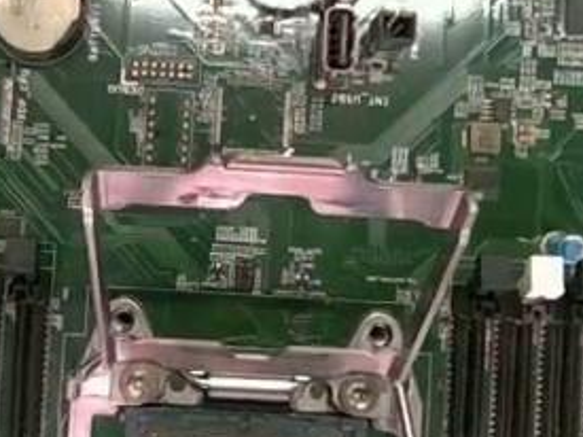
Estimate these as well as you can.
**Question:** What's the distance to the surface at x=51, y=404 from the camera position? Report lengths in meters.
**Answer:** 0.177m

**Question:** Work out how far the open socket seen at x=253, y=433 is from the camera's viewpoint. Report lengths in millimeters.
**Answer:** 160mm

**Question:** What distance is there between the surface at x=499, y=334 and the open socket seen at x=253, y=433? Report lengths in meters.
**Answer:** 0.060m

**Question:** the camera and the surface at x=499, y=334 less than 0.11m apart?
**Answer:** no

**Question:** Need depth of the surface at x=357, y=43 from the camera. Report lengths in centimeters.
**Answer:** 17.5cm

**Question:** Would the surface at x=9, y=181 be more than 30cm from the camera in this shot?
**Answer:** no

